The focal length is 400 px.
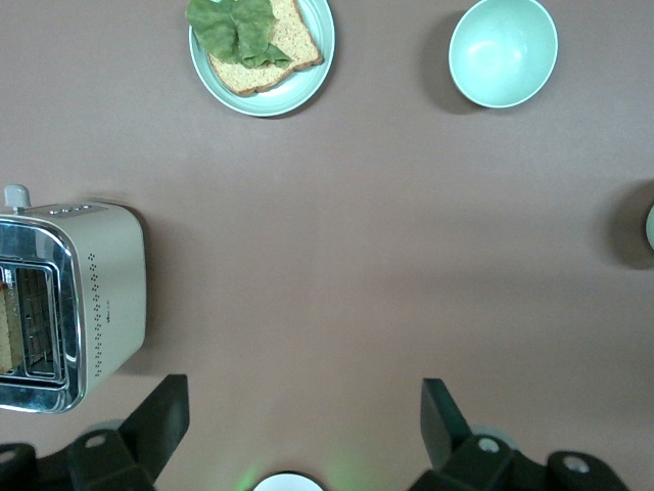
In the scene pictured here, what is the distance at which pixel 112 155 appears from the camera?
0.60m

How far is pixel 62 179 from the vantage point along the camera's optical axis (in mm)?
612

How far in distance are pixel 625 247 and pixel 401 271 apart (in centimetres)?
34.1

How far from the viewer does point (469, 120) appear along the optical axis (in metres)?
0.57

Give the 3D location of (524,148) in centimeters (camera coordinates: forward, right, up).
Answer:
(57.2, 28.3, 14.7)

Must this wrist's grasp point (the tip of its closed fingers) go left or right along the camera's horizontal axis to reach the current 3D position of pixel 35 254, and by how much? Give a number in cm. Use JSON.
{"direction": "left", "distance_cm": 33.0}

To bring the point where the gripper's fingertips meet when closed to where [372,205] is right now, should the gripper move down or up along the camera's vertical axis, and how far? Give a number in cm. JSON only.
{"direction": "up", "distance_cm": 13.0}

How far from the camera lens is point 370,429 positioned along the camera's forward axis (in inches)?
26.84

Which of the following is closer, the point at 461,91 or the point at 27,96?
the point at 461,91

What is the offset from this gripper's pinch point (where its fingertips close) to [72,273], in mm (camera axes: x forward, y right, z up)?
(292, -290, 35)

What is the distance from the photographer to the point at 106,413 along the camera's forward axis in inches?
27.56

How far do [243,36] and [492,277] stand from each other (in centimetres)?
49.9

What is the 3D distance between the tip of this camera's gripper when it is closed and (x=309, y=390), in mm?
538

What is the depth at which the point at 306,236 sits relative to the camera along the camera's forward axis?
0.61 metres

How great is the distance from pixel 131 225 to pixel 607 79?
71.2cm

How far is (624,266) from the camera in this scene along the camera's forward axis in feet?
1.97

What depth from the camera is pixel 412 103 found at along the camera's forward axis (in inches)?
22.31

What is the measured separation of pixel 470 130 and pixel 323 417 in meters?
0.52

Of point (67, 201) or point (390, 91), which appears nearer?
point (390, 91)

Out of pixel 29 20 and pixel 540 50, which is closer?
pixel 540 50

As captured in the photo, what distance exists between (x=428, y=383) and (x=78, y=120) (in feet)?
2.16

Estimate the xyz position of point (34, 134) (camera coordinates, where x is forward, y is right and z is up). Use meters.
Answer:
(0.598, -0.451, 0.176)

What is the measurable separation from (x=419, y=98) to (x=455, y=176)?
0.405 ft

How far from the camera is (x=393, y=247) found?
2.007 ft

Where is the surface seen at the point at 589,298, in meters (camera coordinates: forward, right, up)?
(0.614, 0.405, -0.075)
